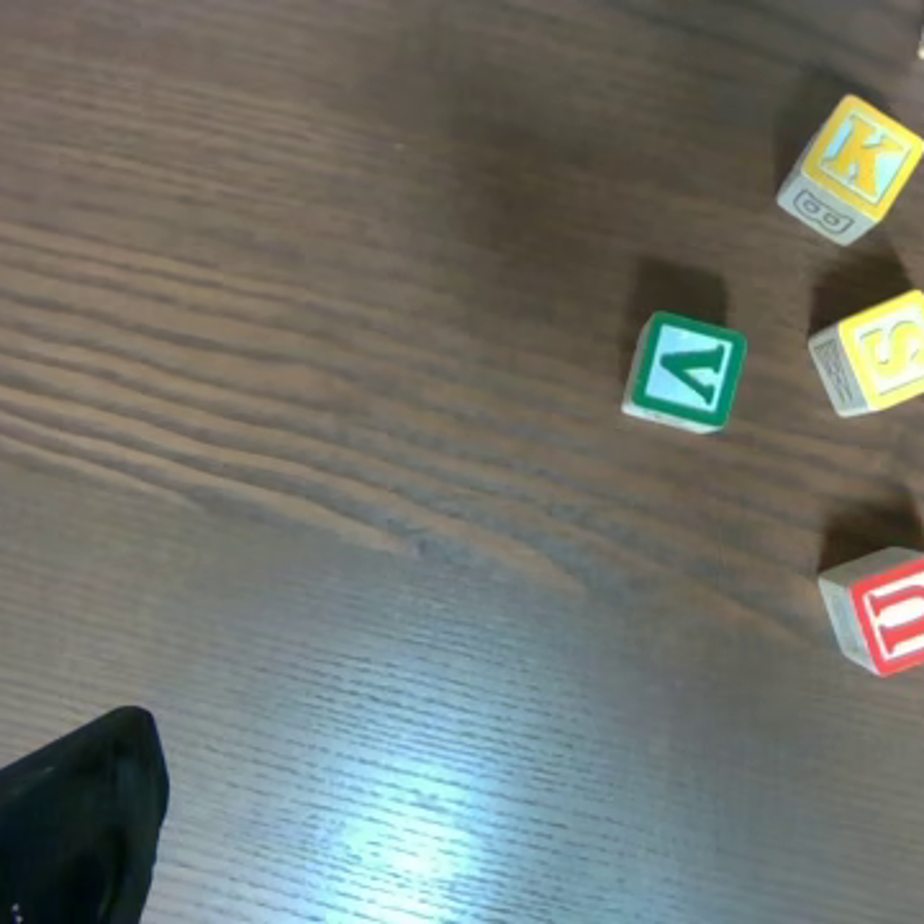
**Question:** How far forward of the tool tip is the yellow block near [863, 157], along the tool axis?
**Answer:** 20.4 cm forward.

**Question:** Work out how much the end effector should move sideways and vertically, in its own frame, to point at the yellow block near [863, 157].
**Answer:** It's 9.5 cm right and 4.4 cm up in the gripper's frame.

